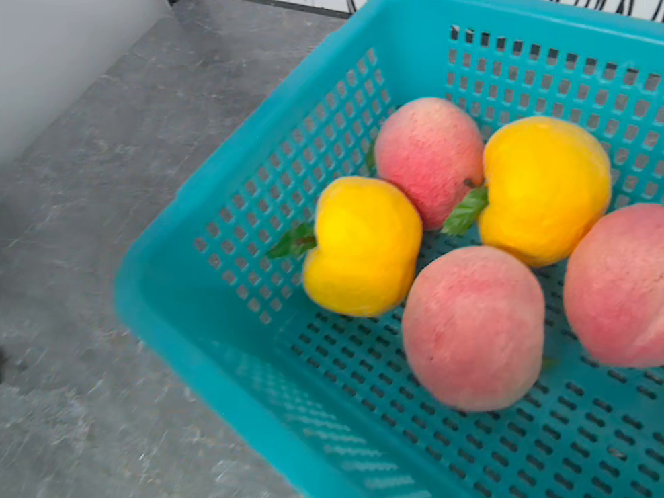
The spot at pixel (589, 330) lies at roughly 21 cm from the camera.
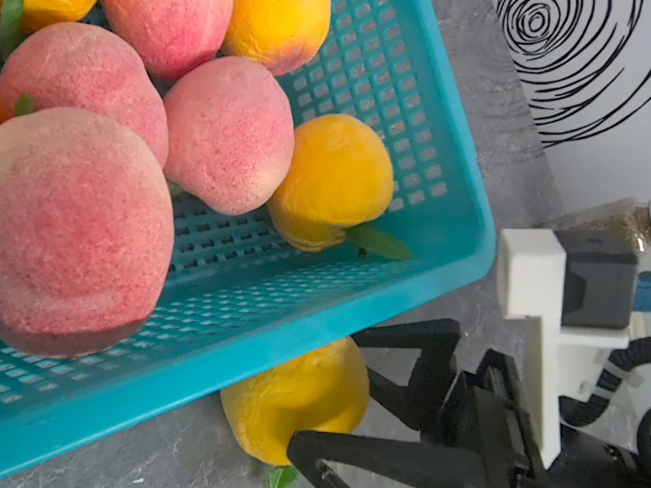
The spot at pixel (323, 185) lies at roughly 31 cm from the camera.
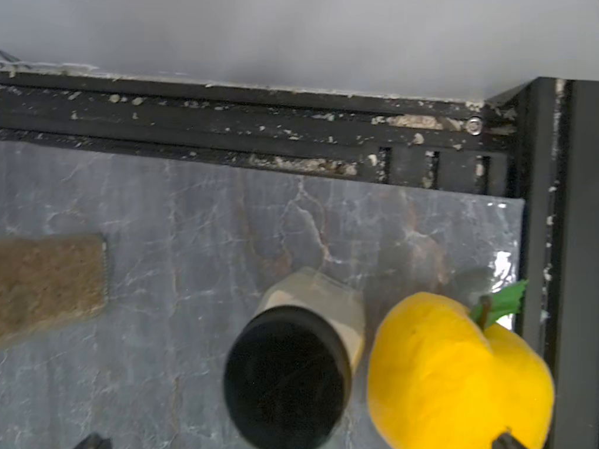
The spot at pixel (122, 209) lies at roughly 26 cm from the camera.
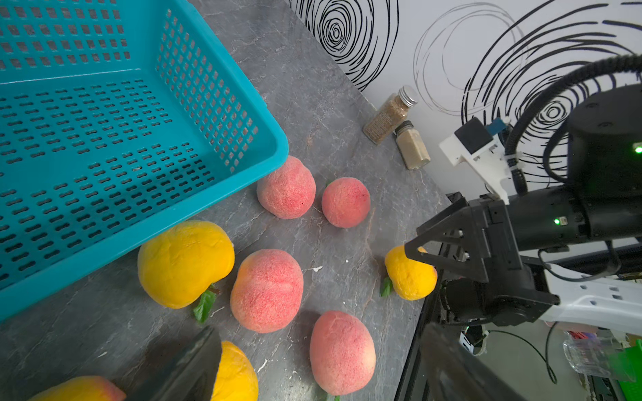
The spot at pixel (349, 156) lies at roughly 46 cm from the camera.
